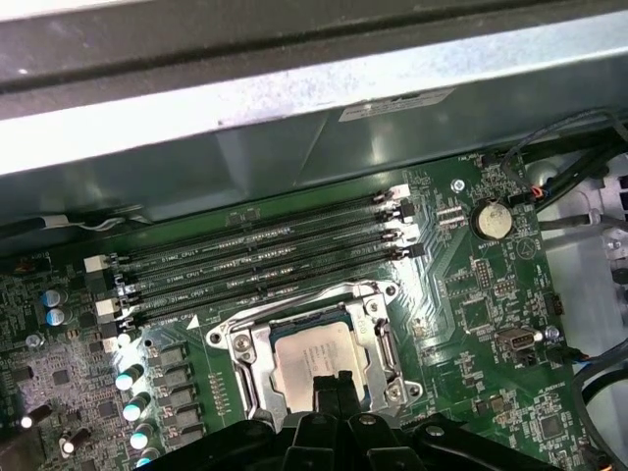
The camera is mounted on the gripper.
Camera-to-cpu cover at (245, 343) range?
1: 12.0 in 2: 19.1 in 3: 7.5 in 4: 4.7 in
Answer: 3
How far off is point (591, 130) from whoever took this picture?
1: 14.6 in 2: 33.7 in 3: 9.6 in 4: 22.2 in
Answer: 3
Out of point (293, 441) and point (337, 255), which is closer in?
1: point (293, 441) 2: point (337, 255)
Answer: 1
